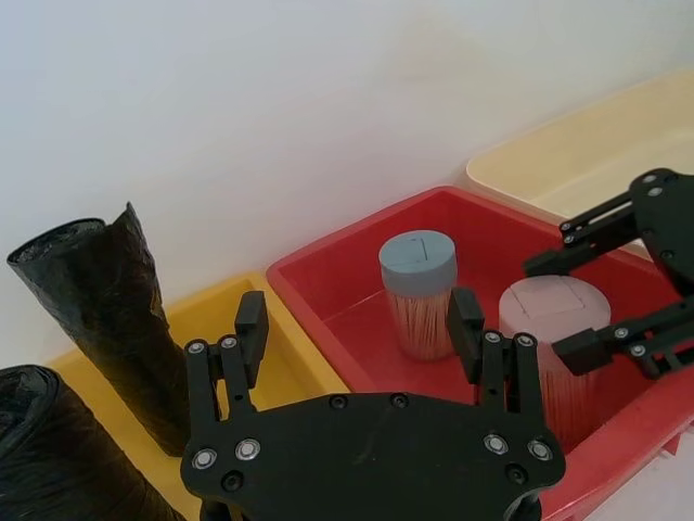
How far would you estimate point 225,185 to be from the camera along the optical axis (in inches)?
12.51

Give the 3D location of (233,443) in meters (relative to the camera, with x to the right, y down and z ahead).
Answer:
(-0.028, 0.045, 0.106)

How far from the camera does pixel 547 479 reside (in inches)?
3.81

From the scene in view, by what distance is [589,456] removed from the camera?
0.515ft

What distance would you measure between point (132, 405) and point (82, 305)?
0.273ft

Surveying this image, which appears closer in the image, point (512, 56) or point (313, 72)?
point (313, 72)

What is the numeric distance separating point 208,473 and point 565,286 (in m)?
0.171

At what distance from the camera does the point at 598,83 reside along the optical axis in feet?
1.572

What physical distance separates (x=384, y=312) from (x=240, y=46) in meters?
0.235

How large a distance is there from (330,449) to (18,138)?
0.880ft

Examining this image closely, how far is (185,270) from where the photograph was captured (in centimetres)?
32.0

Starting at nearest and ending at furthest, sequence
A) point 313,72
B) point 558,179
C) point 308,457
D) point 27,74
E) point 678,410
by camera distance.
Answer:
point 308,457
point 678,410
point 27,74
point 313,72
point 558,179

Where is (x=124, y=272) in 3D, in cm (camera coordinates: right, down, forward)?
(-11.9, 0.6, 22.8)

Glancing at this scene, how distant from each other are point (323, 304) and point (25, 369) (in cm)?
25.2

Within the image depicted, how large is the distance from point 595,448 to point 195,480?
144mm

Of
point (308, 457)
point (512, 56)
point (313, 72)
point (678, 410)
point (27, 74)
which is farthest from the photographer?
point (512, 56)

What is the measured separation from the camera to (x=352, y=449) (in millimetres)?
103

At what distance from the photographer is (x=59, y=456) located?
0.376ft

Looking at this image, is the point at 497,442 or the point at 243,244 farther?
the point at 243,244

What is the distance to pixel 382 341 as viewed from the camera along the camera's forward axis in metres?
0.348

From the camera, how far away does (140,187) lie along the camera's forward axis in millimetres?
290

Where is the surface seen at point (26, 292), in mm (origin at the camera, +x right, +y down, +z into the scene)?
(-208, 20, 275)

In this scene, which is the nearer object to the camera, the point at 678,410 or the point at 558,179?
the point at 678,410
